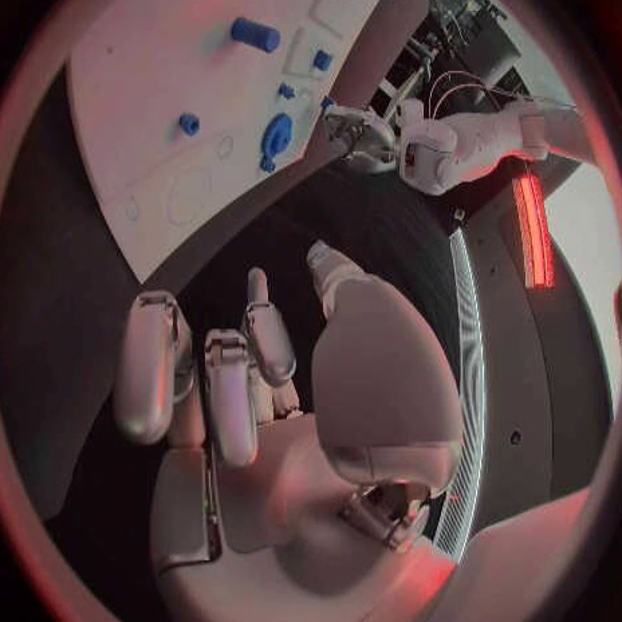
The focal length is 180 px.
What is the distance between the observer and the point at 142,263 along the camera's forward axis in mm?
148

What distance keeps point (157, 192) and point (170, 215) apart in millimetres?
36

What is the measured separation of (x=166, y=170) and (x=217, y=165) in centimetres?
7.3

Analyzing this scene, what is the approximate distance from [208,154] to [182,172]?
0.034 metres

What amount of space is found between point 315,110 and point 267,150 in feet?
0.504

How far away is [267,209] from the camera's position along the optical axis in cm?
42.9

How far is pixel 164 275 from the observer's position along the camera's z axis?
0.694ft

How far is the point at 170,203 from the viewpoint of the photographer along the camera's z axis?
14.4 cm

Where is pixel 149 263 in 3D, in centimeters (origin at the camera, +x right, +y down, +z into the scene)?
(-19.1, -4.6, 15.9)

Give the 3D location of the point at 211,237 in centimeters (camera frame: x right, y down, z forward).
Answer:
(-17.9, -10.6, 28.5)

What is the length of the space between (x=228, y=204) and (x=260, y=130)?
119 mm

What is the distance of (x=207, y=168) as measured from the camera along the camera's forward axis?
6.37 inches

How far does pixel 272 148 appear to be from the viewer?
0.231 m

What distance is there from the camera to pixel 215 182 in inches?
7.53

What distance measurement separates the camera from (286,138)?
0.769 feet

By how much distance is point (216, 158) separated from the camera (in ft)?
0.541

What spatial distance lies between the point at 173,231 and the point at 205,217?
2.22 inches

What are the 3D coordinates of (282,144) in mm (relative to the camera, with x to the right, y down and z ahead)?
(-43, -211, 236)
